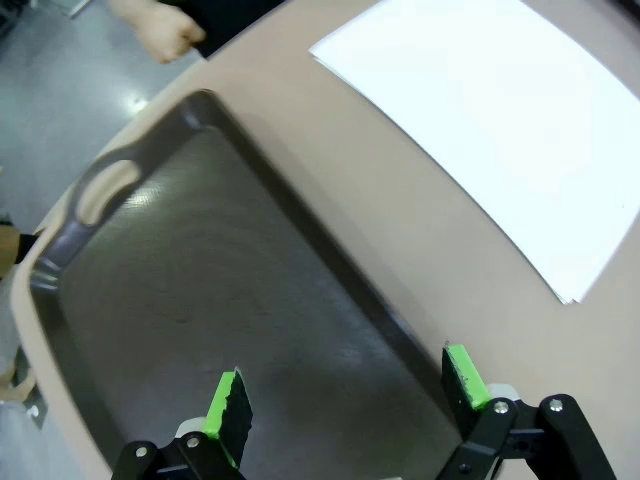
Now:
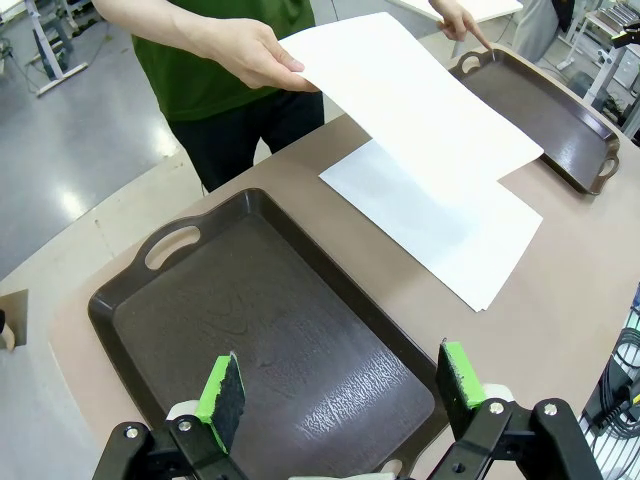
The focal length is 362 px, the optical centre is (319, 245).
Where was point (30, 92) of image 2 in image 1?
[63, 15]
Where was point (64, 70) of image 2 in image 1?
out of view
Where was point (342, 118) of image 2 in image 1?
out of view
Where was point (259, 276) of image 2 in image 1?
[209, 231]
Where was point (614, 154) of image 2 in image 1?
out of view
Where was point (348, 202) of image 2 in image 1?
[361, 95]
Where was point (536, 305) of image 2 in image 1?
out of view
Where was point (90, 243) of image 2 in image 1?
hidden
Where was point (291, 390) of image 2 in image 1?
hidden
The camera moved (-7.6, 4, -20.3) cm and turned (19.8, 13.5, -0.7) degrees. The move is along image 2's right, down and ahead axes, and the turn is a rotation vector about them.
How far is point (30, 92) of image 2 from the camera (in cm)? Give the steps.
Match in image 1: (63, 15)
Lens distortion: too large to triangulate
Depth by eye ≈ 205.1 cm
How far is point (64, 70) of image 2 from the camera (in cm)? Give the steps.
Match in image 1: out of view, so can't triangulate
Depth by eye ≈ 217.8 cm
